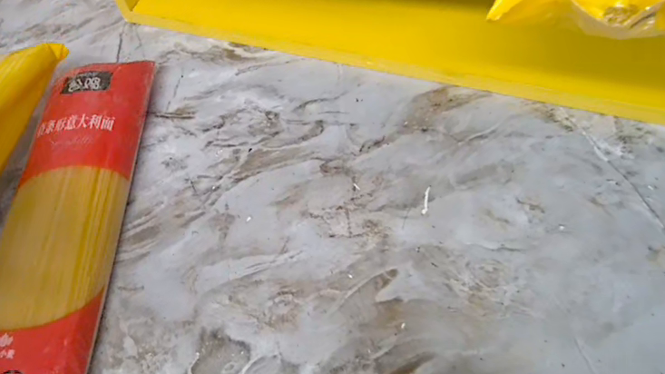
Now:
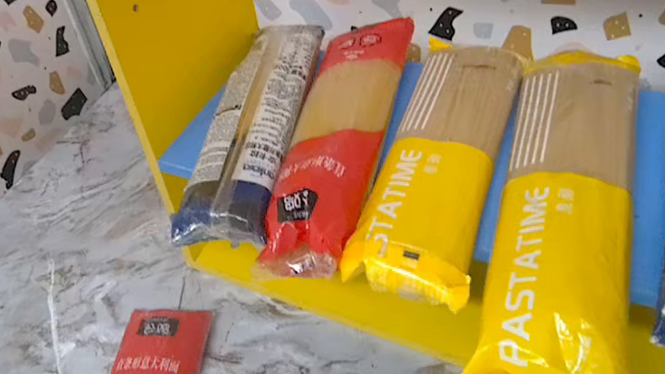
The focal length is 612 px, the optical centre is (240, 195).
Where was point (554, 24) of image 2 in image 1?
out of view
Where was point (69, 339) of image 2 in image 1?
out of view
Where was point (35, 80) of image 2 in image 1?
out of view
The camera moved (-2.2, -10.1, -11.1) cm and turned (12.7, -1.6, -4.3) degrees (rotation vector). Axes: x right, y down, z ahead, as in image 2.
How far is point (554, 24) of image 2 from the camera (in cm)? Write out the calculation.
Match in image 1: out of view, so can't triangulate
Depth ≈ 65.7 cm
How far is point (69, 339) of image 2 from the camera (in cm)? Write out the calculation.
Match in image 1: out of view, so can't triangulate
Depth ≈ 63.3 cm
